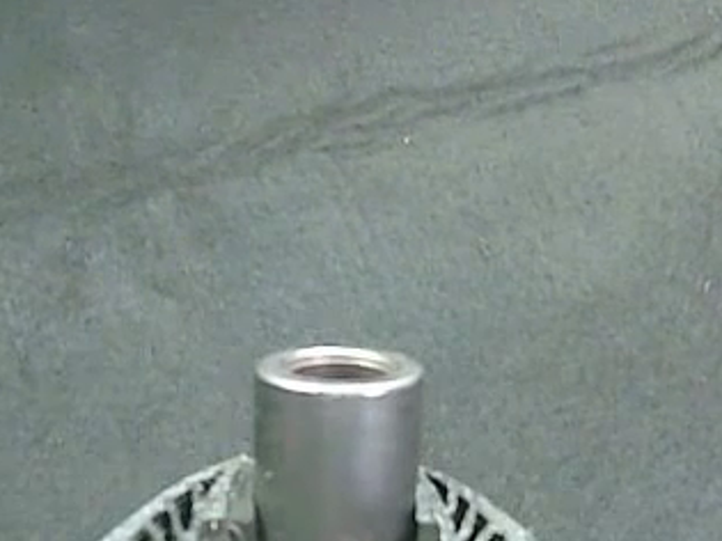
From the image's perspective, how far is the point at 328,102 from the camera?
0.308 meters

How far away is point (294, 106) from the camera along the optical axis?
1.000ft

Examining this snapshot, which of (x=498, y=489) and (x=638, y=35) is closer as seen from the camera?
(x=498, y=489)

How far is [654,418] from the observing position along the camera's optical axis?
274 millimetres

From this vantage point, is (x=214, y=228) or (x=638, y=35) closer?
(x=214, y=228)

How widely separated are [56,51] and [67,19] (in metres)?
0.013

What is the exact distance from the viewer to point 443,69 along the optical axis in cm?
32.5

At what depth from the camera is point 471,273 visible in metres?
0.286

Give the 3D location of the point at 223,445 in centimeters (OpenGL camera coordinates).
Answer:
(-3.3, -4.2, -24.5)

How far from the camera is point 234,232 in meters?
0.278

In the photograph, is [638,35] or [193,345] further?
[638,35]

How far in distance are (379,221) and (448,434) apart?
65mm

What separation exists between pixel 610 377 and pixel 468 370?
41mm

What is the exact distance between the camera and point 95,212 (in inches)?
10.71

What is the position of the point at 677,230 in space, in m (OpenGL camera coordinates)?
(0.095, 0.012, -0.311)

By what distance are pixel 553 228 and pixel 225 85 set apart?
103 millimetres

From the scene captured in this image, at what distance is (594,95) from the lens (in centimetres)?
33.3

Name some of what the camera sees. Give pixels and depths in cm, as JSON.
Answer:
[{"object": "sleeve", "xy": [335, 507], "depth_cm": 11.8}]
